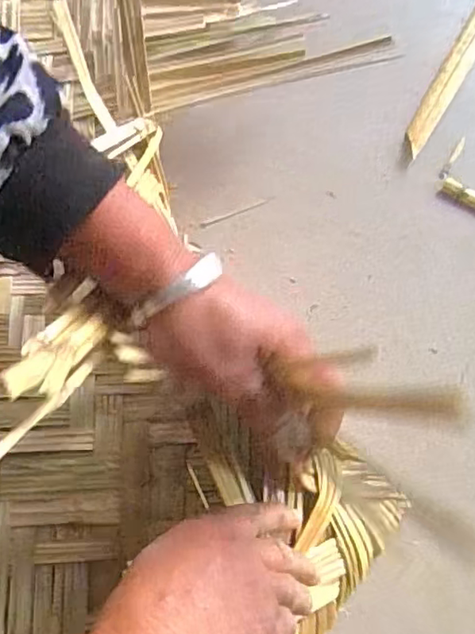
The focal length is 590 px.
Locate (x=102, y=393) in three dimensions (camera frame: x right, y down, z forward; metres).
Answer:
(-0.101, 0.060, 0.430)

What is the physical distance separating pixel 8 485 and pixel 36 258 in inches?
7.54

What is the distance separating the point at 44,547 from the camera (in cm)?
39.3

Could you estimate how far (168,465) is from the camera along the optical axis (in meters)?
0.413

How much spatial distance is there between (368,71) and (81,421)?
36.8 centimetres

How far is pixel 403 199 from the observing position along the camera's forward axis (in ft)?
1.678

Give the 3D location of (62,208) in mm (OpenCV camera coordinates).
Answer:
(-83, -48, 285)

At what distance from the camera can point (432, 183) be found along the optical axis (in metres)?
0.517

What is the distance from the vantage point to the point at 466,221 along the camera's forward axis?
1.663 feet

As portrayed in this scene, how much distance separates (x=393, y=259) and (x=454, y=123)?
0.455 feet

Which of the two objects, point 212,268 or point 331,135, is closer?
point 212,268

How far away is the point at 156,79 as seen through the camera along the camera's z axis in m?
0.488

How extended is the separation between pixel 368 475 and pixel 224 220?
0.228 metres

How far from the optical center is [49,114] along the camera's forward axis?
27.8 cm

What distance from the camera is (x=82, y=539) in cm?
39.6

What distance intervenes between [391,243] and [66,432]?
0.292 m

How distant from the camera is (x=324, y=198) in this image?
19.99 inches

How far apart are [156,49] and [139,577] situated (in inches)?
15.98

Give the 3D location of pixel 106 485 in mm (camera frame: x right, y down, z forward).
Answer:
(-95, 124, 408)
